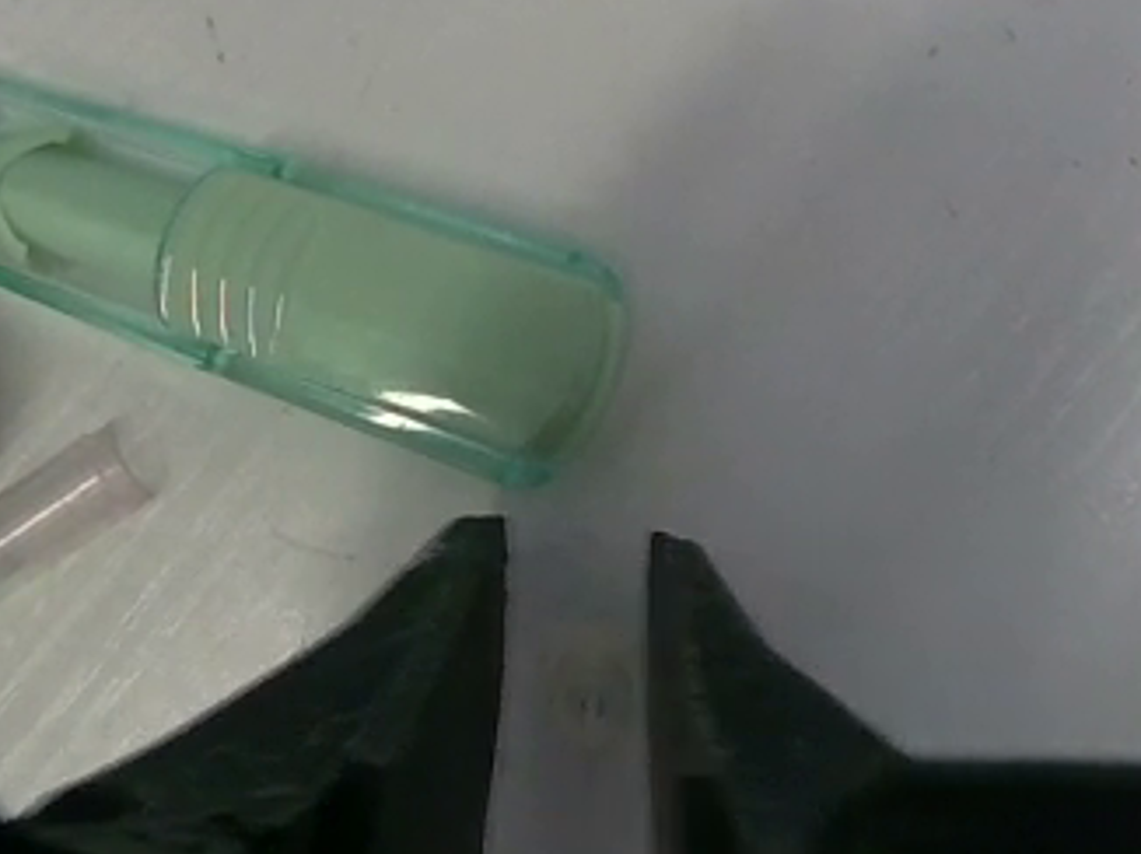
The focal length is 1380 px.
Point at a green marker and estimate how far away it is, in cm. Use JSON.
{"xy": [439, 330], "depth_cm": 14.6}
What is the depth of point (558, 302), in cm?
14.7
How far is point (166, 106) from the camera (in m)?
0.157
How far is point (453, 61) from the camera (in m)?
0.159
